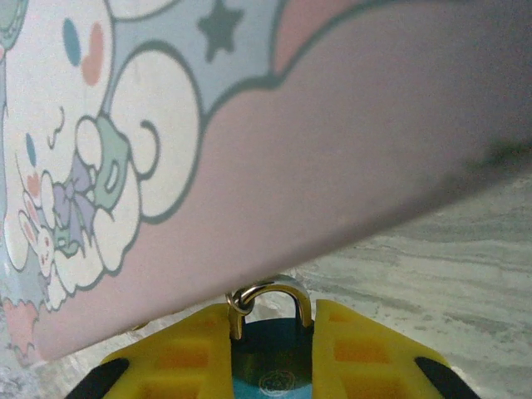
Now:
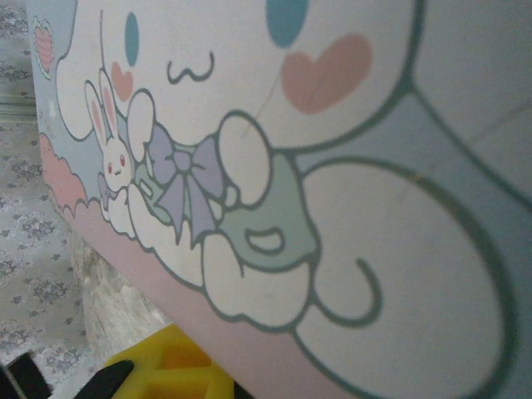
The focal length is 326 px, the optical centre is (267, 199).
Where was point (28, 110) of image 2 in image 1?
out of view
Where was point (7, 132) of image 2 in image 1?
out of view
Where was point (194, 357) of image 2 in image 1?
on the gripper
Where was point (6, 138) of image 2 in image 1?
out of view
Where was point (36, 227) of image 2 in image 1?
out of view
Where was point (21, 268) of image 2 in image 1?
out of view
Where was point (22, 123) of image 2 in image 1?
out of view
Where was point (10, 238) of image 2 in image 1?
out of view
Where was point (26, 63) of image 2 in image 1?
out of view
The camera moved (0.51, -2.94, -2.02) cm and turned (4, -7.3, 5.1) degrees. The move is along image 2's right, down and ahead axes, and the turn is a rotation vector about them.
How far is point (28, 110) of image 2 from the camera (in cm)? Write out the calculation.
In image 1: out of view, so can't triangulate
Depth by eye: about 63.1 cm
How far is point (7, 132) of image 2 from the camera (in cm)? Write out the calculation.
In image 1: out of view, so can't triangulate
Depth by eye: about 61.1 cm
